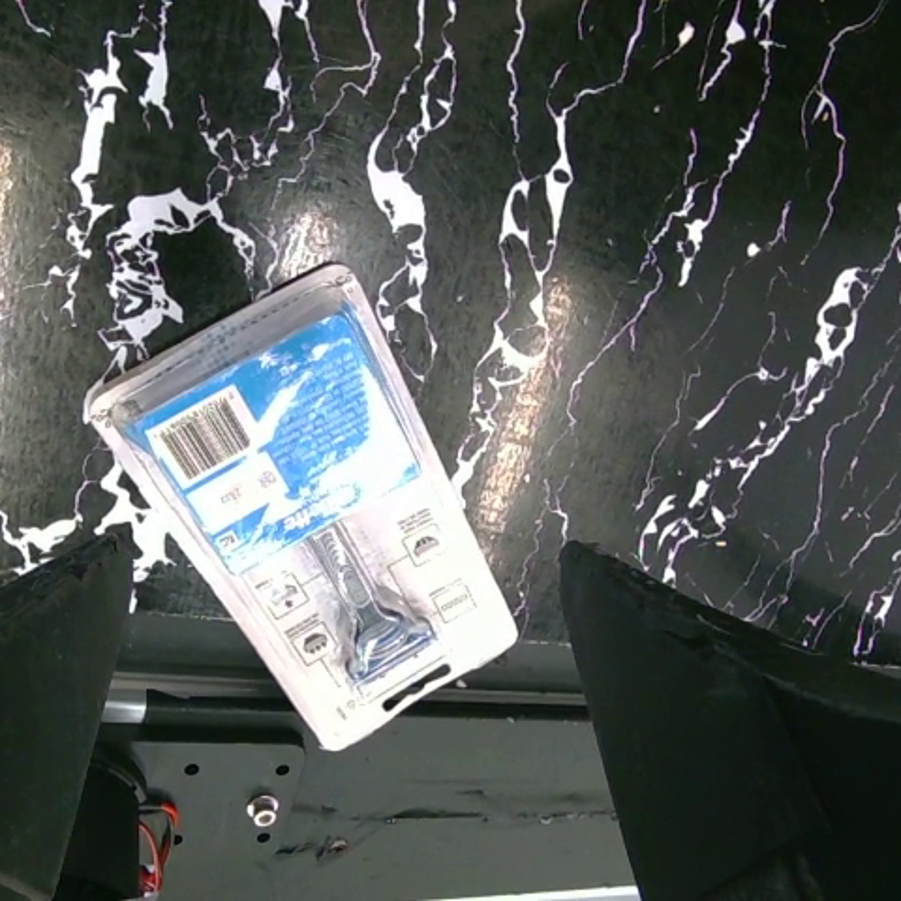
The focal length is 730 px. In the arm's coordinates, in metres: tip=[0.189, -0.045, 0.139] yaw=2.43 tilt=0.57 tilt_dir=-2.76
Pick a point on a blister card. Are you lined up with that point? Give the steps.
Blister card: pixel (274, 430)
Spot straight below the gripper: (261, 399)
Gap right in the picture ≈ 0.004 m
Gap up in the picture ≈ -0.011 m
Picture right, in the arm's axes = (cos(yaw), sin(yaw)) = (cos(2.43), sin(2.43)) = (-0.757, 0.653)
Picture up, in the arm's axes = (-sin(yaw), cos(yaw)) = (-0.653, -0.757)
Move = gap right · picture right + gap up · picture up = 0.004 · (-0.757, 0.653) + (-0.011) · (-0.653, -0.757) = (0.004, 0.011) m
New position = tip + move = (0.189, -0.045) + (0.004, 0.011) = (0.193, -0.034) m
Length of the move = √(0.004² + 0.011²) = 0.012 m
Lined up (within 0.02 m)? 0.012 < 0.02, so yes
